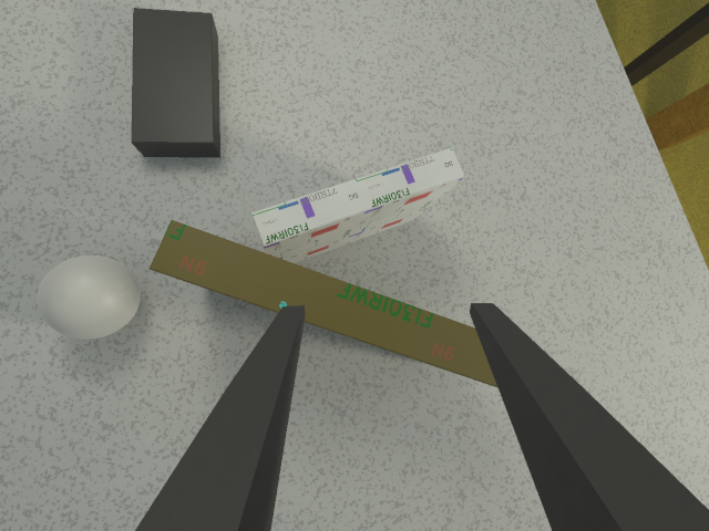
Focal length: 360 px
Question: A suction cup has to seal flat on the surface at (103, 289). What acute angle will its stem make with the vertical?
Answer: about 38 deg

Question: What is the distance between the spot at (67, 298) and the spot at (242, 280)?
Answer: about 13 centimeters

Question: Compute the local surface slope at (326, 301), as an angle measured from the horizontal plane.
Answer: about 0 deg

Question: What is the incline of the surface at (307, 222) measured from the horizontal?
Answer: about 1 deg

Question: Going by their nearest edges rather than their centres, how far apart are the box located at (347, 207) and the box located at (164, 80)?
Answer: about 9 centimeters

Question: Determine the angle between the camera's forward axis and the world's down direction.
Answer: about 12 deg

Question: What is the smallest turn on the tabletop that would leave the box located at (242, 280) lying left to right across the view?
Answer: about 19 deg

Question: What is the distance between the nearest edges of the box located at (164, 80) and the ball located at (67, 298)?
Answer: about 10 centimeters

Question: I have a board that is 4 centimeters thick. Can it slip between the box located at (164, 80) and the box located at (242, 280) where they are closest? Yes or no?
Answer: yes

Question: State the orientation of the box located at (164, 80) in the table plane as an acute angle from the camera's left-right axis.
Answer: about 86 deg

